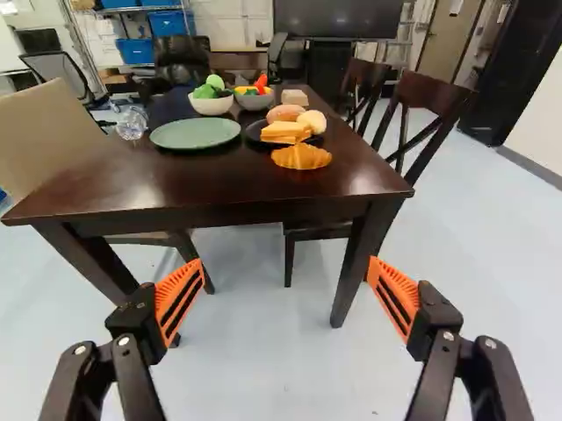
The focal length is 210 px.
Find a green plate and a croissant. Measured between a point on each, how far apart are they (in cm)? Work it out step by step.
Green plate: at (191, 133), depth ~ 63.6 cm
Croissant: at (303, 155), depth ~ 47.3 cm
Gap across the image ~ 34.9 cm
Depth gap = 63.6 - 47.3 = 16.3 cm
Total distance = sqrt(gap across the image**2 + depth gap**2) = sqrt(34.9**2 + 16.3**2) = 38.5 cm
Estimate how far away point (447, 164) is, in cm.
213.9
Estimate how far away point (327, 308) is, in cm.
96.9
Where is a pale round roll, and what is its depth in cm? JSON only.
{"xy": [313, 117], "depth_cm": 62.6}
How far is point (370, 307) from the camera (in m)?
0.974
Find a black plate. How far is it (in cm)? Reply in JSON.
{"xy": [252, 132], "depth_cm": 63.6}
